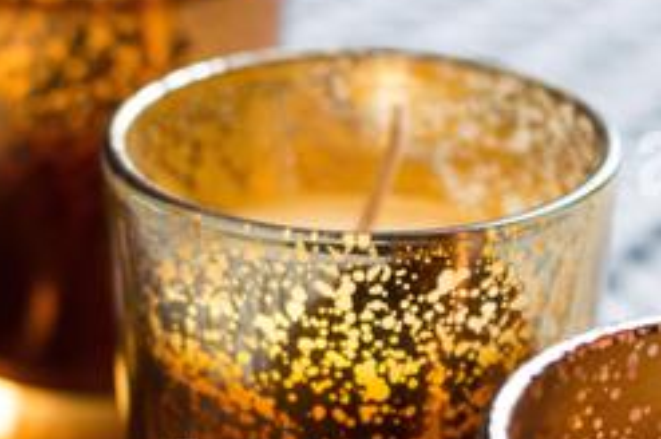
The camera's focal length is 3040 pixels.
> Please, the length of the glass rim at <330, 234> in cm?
5.8 cm
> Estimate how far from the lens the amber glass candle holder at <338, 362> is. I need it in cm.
33.4 cm
